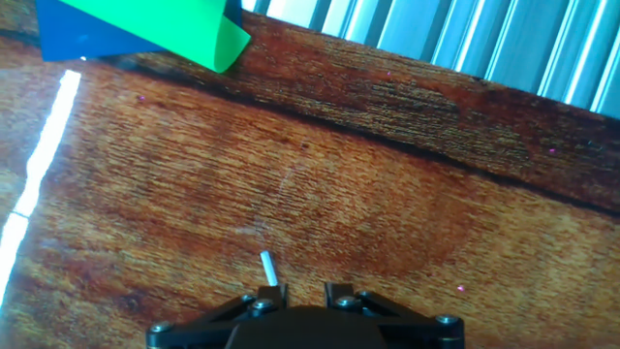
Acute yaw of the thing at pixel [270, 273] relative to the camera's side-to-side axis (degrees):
75°
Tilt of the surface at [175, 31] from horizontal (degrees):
12°
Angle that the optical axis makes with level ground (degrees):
87°
